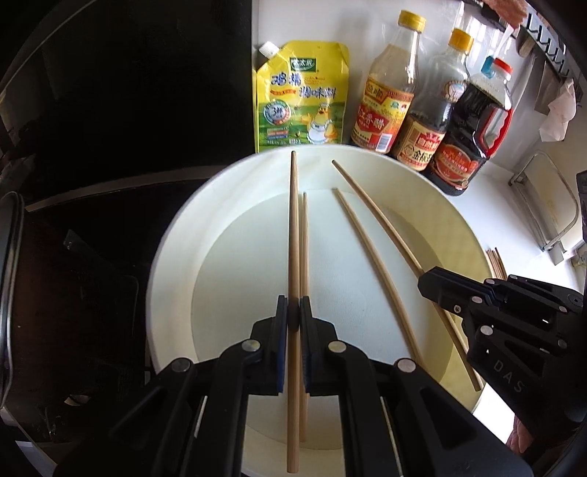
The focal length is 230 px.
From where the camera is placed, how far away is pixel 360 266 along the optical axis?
208 mm

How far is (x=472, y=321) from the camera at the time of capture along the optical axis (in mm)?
84

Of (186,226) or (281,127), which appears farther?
(281,127)

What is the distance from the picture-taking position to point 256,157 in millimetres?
190

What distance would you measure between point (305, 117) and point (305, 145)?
4.28 inches

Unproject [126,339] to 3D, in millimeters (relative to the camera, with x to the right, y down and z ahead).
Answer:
(-168, 95, 166)

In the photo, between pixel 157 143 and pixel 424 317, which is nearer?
pixel 424 317

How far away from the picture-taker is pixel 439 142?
0.25 meters

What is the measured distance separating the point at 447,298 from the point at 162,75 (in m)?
0.32

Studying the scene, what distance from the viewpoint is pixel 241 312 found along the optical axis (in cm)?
17.8

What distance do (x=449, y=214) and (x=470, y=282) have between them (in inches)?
4.45

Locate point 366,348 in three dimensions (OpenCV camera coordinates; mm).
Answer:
(62, 88, 170)

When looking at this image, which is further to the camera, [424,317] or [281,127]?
[281,127]

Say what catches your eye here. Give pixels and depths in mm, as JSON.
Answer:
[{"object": "white bowl", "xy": [176, 257], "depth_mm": 155}]

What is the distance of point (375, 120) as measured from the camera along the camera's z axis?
24.3 centimetres

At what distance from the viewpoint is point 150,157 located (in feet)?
0.81

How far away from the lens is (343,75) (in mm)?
235

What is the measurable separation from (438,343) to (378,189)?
0.587ft
